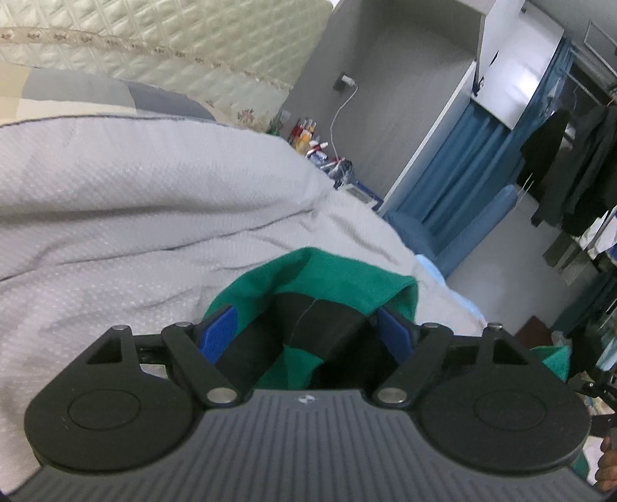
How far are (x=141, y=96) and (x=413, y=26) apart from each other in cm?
114.3

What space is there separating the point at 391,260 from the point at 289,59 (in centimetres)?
68.9

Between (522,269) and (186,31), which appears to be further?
(522,269)

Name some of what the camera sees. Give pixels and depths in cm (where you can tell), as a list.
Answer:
- quilted cream headboard (173,35): 46.5 cm
- green-and-black garment (324,278)

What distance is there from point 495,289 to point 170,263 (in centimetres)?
235.7

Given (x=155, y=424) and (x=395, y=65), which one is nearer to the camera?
(x=155, y=424)

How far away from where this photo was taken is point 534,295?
178.5cm

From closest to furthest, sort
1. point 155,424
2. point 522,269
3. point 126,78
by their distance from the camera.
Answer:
point 155,424
point 126,78
point 522,269

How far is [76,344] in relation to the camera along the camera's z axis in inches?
5.53

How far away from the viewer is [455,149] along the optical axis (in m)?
1.828

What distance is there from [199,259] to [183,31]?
1.786 feet

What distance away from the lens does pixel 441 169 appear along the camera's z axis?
6.251 ft

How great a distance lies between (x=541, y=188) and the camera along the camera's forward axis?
4.452 ft

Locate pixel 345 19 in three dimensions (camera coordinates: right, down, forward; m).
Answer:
(0.131, -0.800, 0.807)

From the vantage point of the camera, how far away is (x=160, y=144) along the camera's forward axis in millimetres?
270

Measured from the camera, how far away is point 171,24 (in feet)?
1.445

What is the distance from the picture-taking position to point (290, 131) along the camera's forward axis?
3.501 feet

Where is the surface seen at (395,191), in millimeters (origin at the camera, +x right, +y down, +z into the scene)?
(403, -244, 1311)
